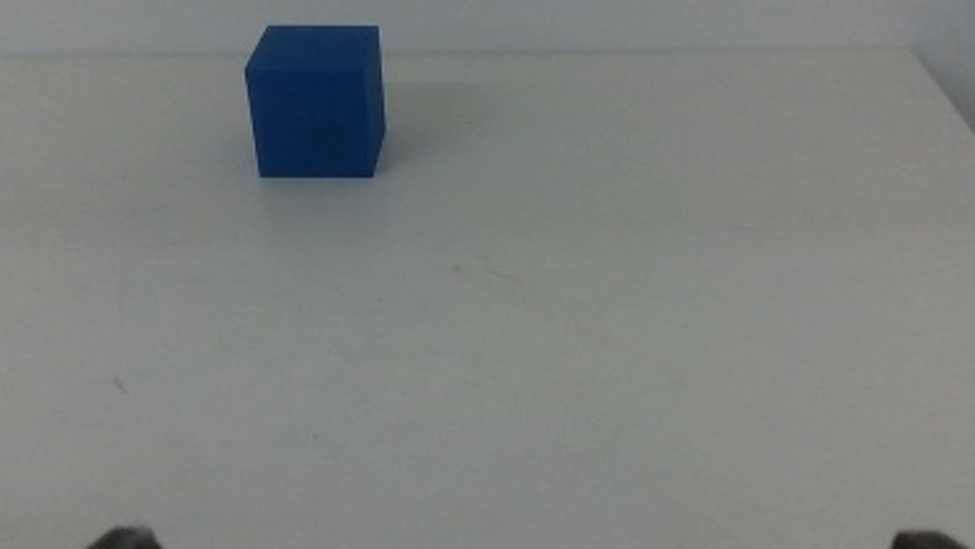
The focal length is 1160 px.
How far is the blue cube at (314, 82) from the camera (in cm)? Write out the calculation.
Actual size ~ 6.6 cm
Edges: (314, 27), (314, 176)
Apparent size = 176 - 27 = 149 px
Distance from the camera = focal length * actual size / apparent size = 1160 * 6.6 / 149 = 51.4 cm
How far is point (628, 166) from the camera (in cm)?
52.5
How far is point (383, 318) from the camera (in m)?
0.427
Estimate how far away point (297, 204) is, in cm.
50.0
